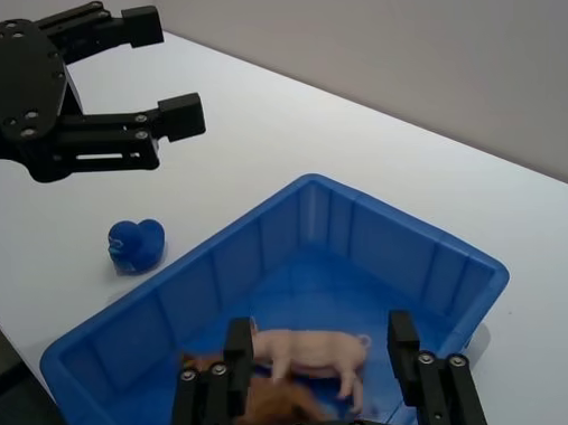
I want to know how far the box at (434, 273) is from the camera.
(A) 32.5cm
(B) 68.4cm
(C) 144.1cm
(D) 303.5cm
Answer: (A) 32.5cm
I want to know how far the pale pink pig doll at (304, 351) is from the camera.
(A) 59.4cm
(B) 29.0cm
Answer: (B) 29.0cm
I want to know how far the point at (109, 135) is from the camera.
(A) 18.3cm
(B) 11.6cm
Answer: (A) 18.3cm
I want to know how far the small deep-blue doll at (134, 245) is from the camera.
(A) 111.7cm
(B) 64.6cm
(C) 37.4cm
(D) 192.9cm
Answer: (C) 37.4cm
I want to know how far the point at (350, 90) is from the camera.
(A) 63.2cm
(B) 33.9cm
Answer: (A) 63.2cm
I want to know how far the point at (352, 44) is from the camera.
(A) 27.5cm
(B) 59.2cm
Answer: (B) 59.2cm
